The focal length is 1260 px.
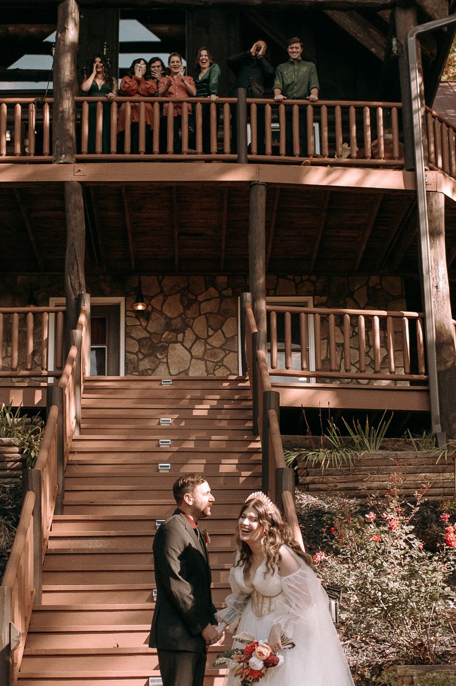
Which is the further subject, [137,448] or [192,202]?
[192,202]

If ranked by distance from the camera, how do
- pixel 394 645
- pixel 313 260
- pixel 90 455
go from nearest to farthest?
pixel 394 645 < pixel 90 455 < pixel 313 260

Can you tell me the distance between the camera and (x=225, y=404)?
42.6 ft

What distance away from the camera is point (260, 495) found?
729cm

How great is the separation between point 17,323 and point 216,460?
141 inches

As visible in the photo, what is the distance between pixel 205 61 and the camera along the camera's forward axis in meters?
15.8

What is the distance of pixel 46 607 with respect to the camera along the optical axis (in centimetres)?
913

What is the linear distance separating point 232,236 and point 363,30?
320 cm

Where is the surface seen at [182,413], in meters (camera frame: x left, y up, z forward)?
(0.46, -0.72, 12.72)

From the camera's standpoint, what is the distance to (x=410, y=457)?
12804 mm

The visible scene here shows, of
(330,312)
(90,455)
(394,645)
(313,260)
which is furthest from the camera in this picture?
(313,260)

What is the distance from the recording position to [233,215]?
52.4 feet

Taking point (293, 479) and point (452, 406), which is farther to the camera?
point (452, 406)

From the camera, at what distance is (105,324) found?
56.7ft

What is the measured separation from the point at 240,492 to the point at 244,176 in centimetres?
500

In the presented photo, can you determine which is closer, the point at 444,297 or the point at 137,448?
the point at 137,448

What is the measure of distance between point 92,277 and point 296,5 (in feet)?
15.2

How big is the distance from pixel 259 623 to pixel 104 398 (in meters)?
6.27

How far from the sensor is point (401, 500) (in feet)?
39.7

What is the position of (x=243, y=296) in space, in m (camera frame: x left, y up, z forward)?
(-0.18, 0.55, 14.72)

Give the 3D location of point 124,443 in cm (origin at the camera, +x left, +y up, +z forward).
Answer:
(99, -96, 1204)

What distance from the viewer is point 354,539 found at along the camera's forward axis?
10.2 m

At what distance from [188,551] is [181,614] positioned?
1.18 feet
